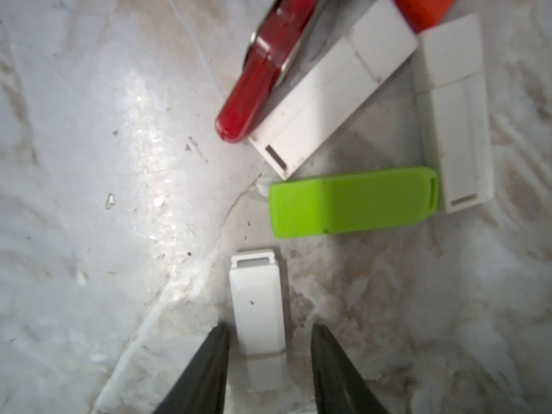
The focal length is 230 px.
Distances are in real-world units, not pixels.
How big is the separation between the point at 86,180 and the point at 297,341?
0.099 meters

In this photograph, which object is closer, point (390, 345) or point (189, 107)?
point (189, 107)

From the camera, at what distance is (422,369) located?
4.21 inches

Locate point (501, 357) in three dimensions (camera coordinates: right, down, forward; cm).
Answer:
(10.3, 6.4, 10.8)

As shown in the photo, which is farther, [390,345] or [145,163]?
[390,345]

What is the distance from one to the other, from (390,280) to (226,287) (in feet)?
0.216

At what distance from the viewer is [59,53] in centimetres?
7.0

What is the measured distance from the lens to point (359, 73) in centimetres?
7.0

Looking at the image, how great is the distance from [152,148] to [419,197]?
0.092 m

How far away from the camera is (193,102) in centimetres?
7.5

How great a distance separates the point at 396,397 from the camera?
0.360ft

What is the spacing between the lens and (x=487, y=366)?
109 mm

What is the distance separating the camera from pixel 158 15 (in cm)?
6.9

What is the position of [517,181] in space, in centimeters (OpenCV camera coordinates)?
(9.2, -0.9, 9.0)

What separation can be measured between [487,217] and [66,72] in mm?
156

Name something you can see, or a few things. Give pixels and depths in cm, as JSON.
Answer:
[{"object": "white usb flash drive", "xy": [259, 304], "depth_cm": 8.9}]

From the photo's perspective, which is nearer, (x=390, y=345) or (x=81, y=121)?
(x=81, y=121)

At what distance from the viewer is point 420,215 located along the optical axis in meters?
0.081
